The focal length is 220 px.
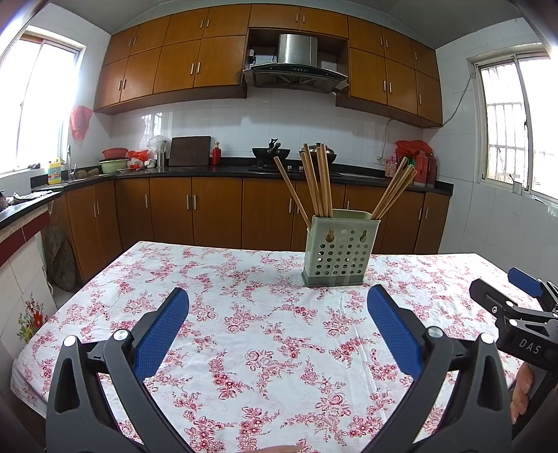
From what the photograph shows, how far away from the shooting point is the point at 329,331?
28.7 cm

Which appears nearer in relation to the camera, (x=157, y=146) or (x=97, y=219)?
(x=97, y=219)

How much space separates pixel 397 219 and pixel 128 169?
99.26 inches

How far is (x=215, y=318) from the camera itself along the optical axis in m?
0.298

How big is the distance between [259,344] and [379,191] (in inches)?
62.76

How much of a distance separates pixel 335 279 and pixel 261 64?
165.4 centimetres

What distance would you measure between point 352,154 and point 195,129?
1594mm

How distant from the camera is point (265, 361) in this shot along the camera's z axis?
0.230 meters

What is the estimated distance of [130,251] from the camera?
0.467 metres

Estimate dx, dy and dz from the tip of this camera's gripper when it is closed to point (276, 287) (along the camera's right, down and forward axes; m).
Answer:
(-0.003, 0.081, 0.268)

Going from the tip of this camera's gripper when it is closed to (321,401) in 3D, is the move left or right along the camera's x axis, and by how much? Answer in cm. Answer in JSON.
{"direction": "right", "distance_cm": 4.7}

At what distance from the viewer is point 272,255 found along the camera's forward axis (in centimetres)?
52.5

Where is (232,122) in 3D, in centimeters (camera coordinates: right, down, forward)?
(-44.5, -100.5, 186.8)

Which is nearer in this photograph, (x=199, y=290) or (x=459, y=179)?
(x=199, y=290)

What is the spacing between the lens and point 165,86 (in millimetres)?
1385

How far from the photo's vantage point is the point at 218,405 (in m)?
0.159

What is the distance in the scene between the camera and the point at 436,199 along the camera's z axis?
5.209 feet

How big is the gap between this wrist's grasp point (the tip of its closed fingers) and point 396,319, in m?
0.075

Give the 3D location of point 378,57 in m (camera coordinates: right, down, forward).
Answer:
(0.929, -1.575, 1.371)

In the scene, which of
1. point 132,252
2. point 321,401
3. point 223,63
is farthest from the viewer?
point 223,63

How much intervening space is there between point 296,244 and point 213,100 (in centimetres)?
159.1

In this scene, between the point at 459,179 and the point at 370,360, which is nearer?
the point at 370,360

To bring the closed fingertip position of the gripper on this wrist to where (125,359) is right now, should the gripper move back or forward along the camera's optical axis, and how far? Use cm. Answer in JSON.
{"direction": "back", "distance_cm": 8.1}

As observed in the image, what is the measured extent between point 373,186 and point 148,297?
162.4 centimetres

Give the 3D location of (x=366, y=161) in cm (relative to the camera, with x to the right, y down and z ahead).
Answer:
(91.3, -67.1, 203.4)

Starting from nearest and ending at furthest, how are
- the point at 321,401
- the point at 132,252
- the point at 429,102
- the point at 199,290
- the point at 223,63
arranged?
the point at 321,401 < the point at 199,290 < the point at 132,252 < the point at 223,63 < the point at 429,102

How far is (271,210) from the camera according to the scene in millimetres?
1560
